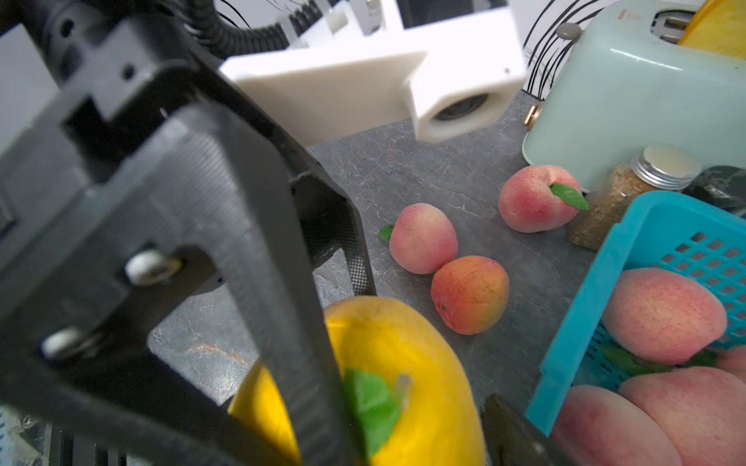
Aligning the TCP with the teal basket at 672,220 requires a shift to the right.
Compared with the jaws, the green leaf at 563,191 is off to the right.
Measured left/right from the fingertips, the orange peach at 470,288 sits 9.2 cm to the right.
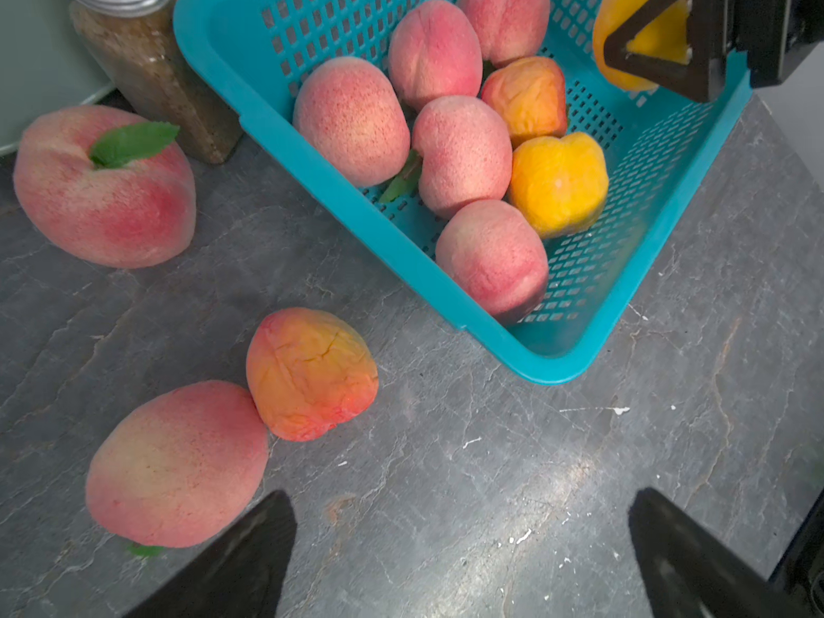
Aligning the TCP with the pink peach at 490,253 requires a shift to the right.
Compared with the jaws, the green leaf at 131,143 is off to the left.
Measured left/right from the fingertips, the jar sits 15.4 cm to the left.
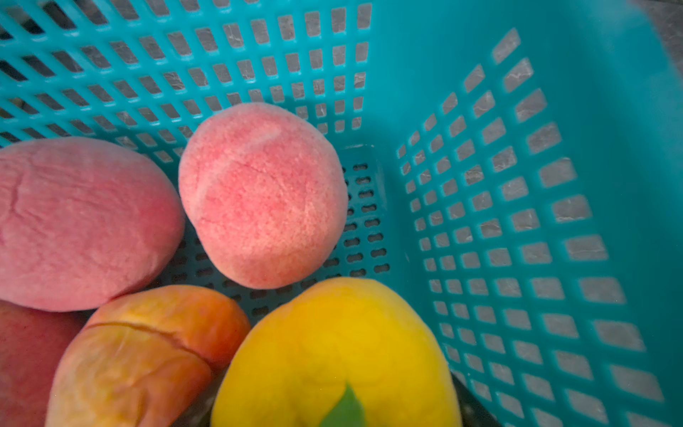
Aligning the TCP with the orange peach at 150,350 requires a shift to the left.
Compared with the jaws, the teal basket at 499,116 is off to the right.
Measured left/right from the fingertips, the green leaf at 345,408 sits 0.2 cm to the right.
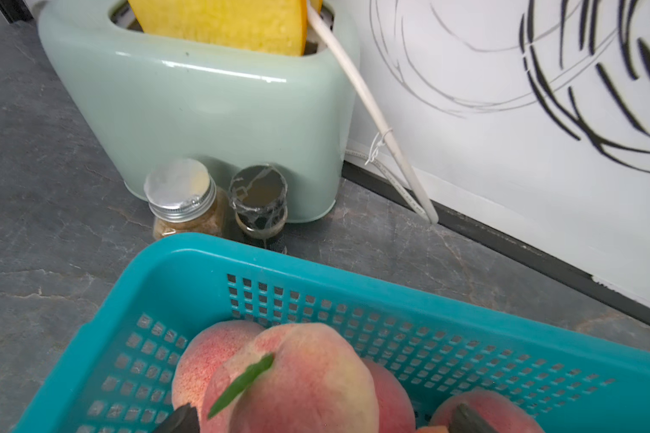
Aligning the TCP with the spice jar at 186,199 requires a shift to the left.
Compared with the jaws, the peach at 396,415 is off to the right.
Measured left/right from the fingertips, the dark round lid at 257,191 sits 4.9 cm to the left.
